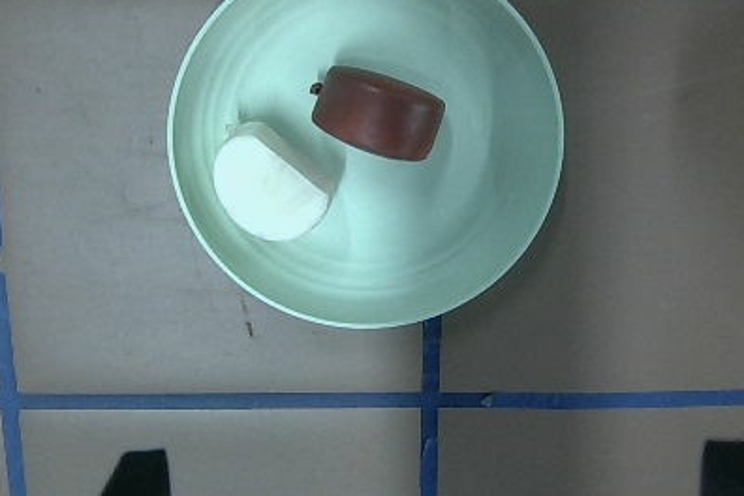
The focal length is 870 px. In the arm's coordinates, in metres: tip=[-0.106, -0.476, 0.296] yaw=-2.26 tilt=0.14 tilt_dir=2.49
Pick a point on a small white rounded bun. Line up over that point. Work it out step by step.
Small white rounded bun: pixel (271, 188)
Where the gripper would land: (384, 142)
Error right in the picture ≈ -0.056 m
Error up in the picture ≈ -0.026 m
Picture right, in the arm's axes = (cos(yaw), sin(yaw)) = (cos(-2.26), sin(-2.26)) = (-0.636, -0.772)
Picture up, in the arm's axes = (-sin(yaw), cos(yaw)) = (0.772, -0.636)
Move = error right × picture right + error up × picture up = -0.056 × (-0.636, -0.772) + (-0.026) × (0.772, -0.636) = (0.016, 0.060) m
New position = tip + move = (-0.106, -0.476) + (0.016, 0.060) = (-0.090, -0.416) m
Distance to move = √(0.016² + 0.060²) = 0.062 m
Lined up to begin with (within 0.02 m)? 0.062 ≥ 0.02, so no
